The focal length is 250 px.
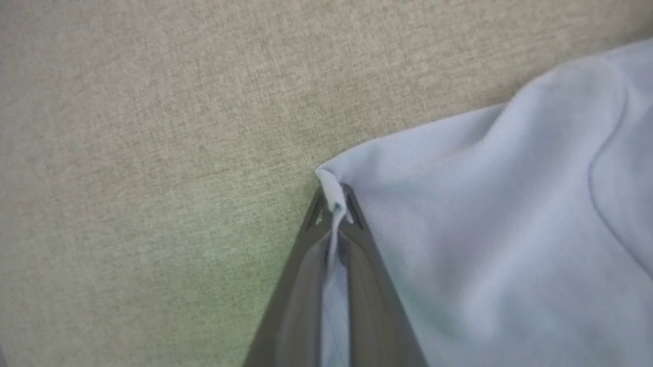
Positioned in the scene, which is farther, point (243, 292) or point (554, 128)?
point (243, 292)

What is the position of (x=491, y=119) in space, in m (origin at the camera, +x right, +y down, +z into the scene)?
(0.058, -0.020, 0.087)

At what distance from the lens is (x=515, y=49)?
0.086 meters

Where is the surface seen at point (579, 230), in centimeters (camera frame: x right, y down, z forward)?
(8.9, 2.0, 8.3)

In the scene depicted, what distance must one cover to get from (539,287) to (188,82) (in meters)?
0.156

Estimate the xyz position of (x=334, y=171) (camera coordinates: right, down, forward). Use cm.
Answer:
(0.3, -0.1, 9.4)

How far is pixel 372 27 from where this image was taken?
0.299ft

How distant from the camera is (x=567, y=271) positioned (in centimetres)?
8.5

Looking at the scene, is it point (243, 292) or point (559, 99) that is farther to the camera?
point (243, 292)

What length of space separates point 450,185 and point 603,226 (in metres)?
0.056

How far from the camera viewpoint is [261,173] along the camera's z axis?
0.320ft

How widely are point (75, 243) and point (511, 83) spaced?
0.655 ft

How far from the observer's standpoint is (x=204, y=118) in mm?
100

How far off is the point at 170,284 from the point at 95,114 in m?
0.083

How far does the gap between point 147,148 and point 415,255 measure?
11.7cm

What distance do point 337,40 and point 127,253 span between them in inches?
5.04

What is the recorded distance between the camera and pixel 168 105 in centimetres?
10.2

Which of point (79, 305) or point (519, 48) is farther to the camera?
point (79, 305)

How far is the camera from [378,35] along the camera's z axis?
0.298 feet

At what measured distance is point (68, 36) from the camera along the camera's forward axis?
11.0cm

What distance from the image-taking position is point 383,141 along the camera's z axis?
9.1 centimetres
